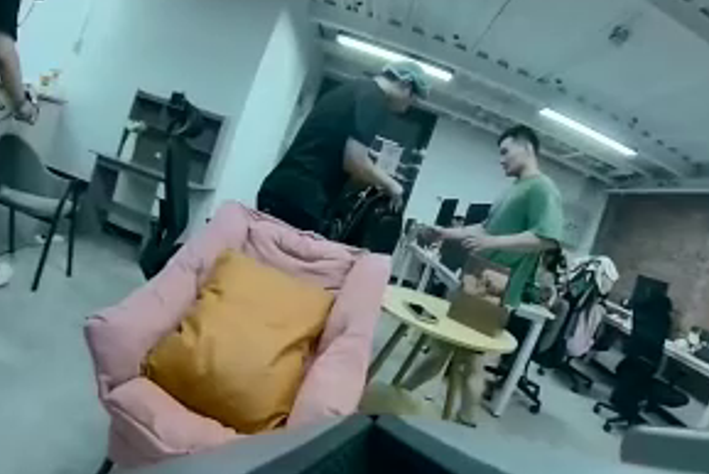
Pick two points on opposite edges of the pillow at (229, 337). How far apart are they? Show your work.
Real span ≈ 31.8 cm
Endpoints: (185, 318), (302, 369)
Span in pixels = √((302 - 185)² + (369 - 318)²) = 128 px
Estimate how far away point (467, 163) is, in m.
4.597
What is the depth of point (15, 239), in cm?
195.4
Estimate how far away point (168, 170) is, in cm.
147.9
